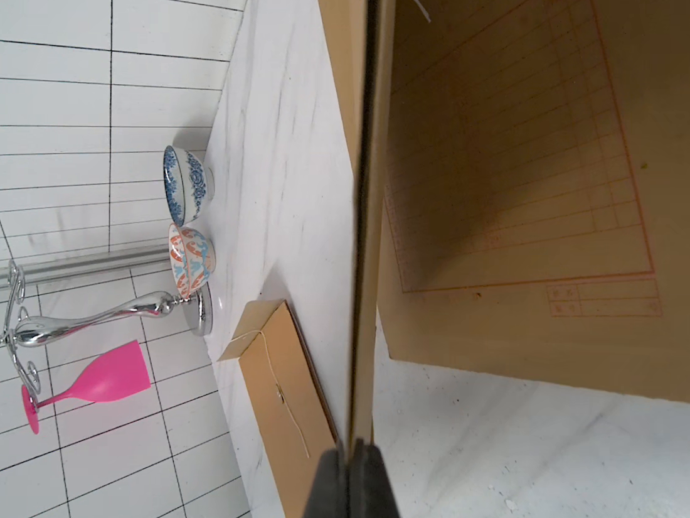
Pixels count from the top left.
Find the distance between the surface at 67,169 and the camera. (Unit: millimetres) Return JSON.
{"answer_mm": 638}
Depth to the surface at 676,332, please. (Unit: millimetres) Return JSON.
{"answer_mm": 180}
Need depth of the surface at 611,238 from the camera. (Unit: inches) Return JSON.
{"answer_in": 7.6}
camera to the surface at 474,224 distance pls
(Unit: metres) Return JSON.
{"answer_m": 0.261}
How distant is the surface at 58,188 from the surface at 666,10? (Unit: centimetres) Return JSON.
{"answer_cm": 77.1}
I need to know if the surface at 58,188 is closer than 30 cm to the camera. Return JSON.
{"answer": false}
